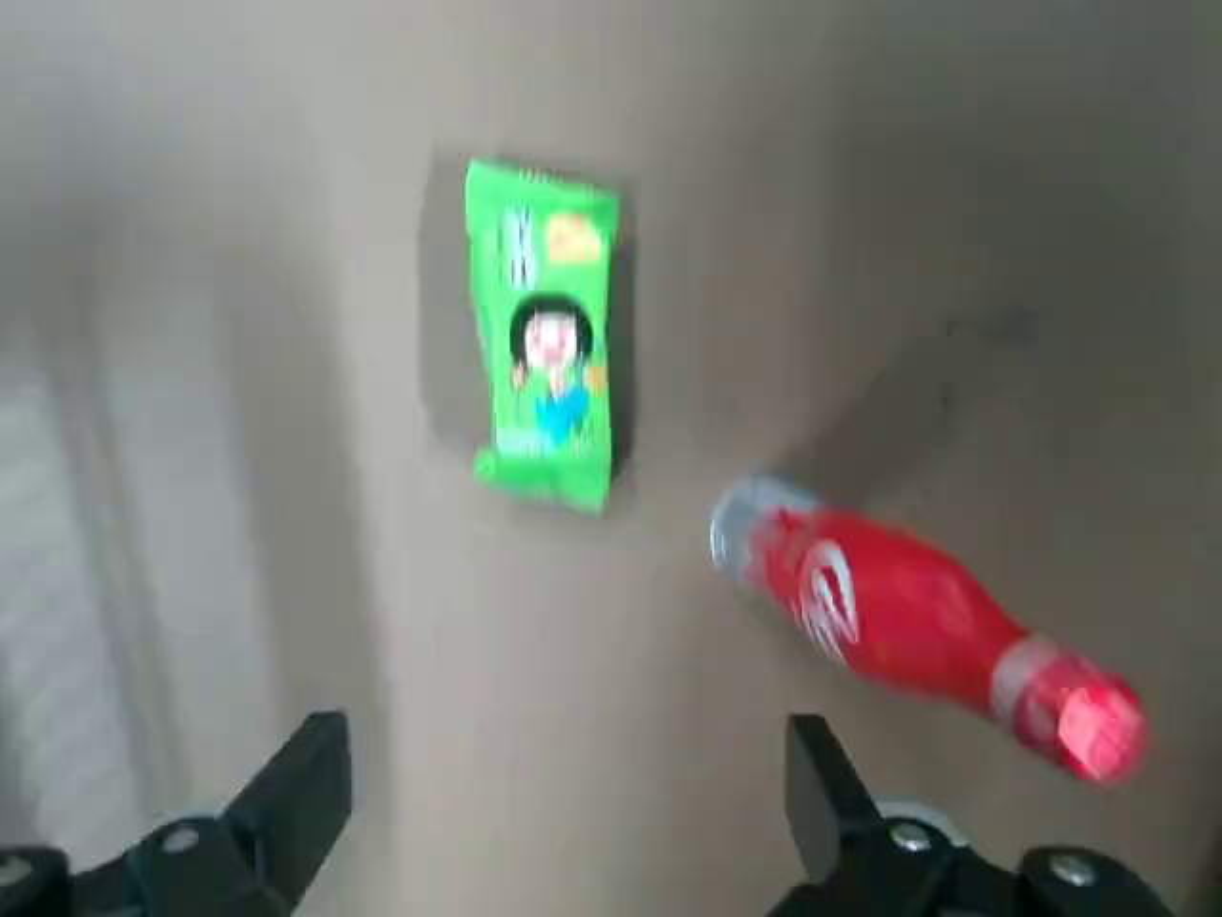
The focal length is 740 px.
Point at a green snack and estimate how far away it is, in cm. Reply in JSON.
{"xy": [541, 230], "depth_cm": 28.0}
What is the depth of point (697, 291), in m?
0.328
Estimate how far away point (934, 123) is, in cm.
34.2
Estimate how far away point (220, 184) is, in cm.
27.1
